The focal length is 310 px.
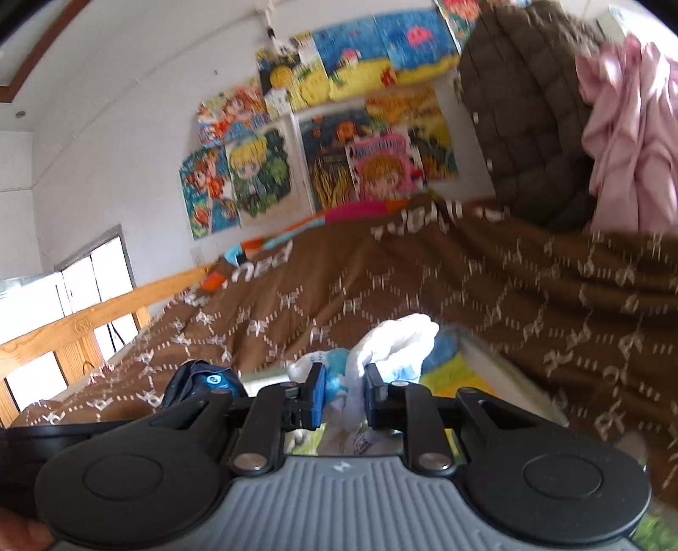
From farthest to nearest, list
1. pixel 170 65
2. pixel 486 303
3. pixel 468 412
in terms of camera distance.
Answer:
pixel 170 65 → pixel 486 303 → pixel 468 412

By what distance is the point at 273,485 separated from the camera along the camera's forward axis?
0.162ft

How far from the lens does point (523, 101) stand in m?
0.529

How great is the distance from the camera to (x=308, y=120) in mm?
1027

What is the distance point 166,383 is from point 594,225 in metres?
0.681

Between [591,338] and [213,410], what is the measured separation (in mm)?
355

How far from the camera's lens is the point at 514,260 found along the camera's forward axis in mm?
428

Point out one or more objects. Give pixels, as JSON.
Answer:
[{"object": "fluffy white toy", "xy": [394, 343]}]

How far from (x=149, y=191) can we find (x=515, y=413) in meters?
1.590

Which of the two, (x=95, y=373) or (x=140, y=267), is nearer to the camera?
(x=95, y=373)

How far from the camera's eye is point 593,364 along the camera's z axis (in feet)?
0.717

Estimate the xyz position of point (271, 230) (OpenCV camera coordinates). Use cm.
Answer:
(-27.2, -24.5, 115.8)

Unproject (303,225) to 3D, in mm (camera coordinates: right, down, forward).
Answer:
(-98, -171, 760)

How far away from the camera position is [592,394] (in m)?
0.194

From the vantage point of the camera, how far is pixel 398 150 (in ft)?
3.263

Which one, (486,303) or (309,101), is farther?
(309,101)

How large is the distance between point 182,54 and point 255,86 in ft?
1.713

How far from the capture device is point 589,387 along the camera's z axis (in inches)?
7.84
